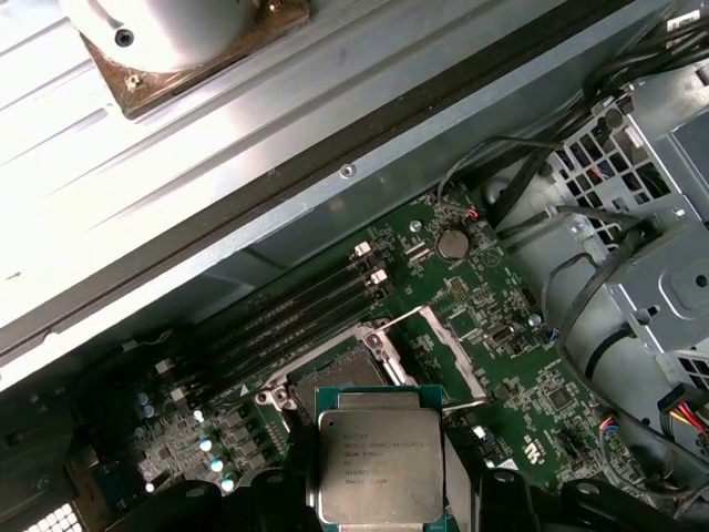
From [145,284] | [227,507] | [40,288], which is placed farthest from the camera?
[40,288]

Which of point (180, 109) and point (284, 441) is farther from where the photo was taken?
point (180, 109)

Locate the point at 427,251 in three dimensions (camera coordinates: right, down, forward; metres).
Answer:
(0.049, -0.014, 0.298)

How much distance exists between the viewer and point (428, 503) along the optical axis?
5.65 inches

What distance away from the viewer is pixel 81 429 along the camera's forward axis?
0.274m

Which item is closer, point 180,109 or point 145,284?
point 145,284

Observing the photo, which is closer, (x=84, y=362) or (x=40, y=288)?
(x=84, y=362)

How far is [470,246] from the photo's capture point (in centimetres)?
29.7

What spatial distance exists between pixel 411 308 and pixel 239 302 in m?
0.116

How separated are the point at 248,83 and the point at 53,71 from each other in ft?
0.489

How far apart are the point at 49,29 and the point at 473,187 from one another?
0.343 meters

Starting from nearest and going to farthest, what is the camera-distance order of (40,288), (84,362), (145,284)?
(145,284) → (84,362) → (40,288)

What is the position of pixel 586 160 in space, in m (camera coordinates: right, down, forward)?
(0.145, -0.070, 0.272)

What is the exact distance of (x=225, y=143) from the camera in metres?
0.325

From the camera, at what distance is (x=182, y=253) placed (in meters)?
0.149

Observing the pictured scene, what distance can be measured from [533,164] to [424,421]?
226 mm

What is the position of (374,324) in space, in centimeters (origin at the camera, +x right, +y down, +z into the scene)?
(1.4, 3.5, 29.2)

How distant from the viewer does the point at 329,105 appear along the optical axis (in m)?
0.325

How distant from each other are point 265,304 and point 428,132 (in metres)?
0.182

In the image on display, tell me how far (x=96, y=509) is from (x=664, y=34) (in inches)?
16.13

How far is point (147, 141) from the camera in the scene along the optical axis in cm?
32.7

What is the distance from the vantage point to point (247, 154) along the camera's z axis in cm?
32.3

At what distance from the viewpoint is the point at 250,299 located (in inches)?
11.64
